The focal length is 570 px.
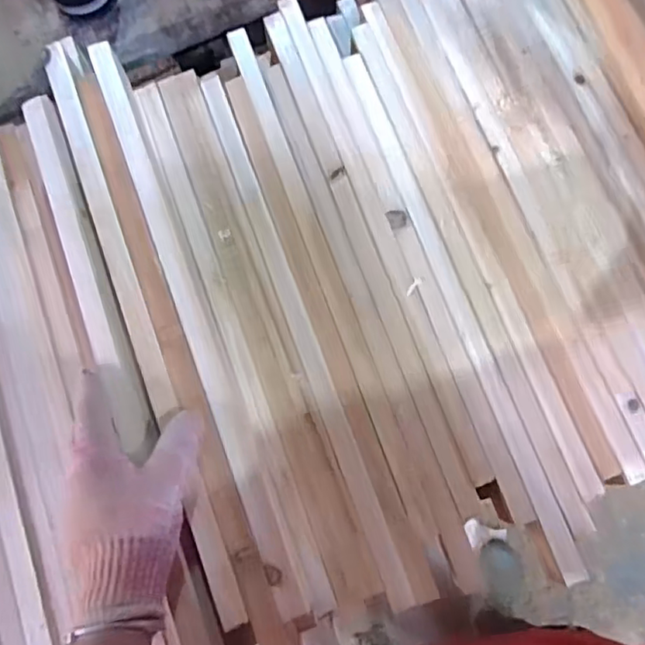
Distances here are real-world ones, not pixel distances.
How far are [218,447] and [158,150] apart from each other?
28.9cm

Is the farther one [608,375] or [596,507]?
[596,507]

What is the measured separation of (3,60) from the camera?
694 mm

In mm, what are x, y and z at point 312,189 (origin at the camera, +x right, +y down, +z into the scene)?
(-9, -122, 525)

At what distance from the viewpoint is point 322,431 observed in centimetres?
47.0

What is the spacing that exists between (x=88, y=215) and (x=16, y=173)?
0.126 meters

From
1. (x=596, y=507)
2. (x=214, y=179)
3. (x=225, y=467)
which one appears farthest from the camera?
(x=596, y=507)

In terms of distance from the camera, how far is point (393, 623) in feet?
3.922

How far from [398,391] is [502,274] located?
138mm

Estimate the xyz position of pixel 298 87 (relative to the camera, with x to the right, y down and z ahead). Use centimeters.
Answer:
(-2.3, -22.6, 55.3)

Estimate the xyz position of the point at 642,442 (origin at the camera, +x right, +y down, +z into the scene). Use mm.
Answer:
(257, 96, 455)

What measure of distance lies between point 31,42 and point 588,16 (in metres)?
0.630

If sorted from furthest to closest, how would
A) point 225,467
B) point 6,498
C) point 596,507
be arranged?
point 596,507 → point 6,498 → point 225,467

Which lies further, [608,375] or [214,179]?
[214,179]

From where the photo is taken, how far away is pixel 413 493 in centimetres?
45.5

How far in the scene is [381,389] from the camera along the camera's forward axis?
1.566 ft

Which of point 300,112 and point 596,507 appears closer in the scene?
point 300,112

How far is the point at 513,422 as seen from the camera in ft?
1.524

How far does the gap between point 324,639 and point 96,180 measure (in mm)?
1105

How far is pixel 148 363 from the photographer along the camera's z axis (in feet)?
1.438

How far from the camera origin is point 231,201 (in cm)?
52.5

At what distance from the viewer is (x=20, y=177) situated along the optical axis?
0.536 metres

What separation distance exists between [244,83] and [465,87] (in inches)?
8.34
